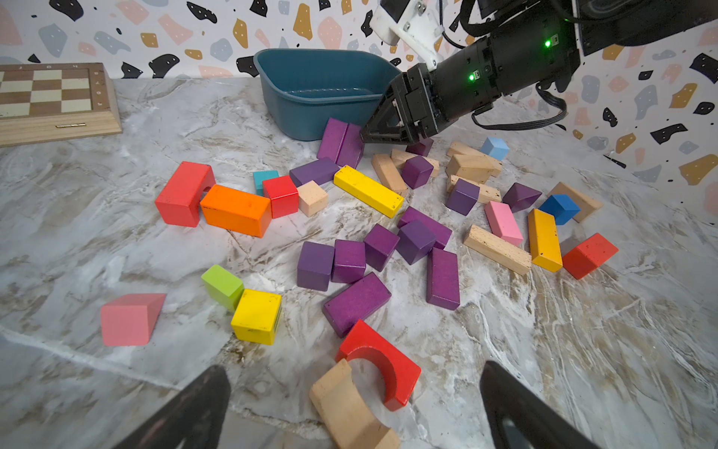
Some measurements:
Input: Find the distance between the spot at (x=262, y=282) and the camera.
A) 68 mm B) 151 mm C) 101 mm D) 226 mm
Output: D
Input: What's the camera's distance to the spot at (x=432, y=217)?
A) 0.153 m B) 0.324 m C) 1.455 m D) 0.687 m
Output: B
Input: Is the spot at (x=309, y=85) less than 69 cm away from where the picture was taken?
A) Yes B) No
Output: A
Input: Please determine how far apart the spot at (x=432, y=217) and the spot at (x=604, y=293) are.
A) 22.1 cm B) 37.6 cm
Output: A
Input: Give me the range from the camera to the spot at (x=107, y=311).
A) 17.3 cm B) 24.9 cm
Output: A
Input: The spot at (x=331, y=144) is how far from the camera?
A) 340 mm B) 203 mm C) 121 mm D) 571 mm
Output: A
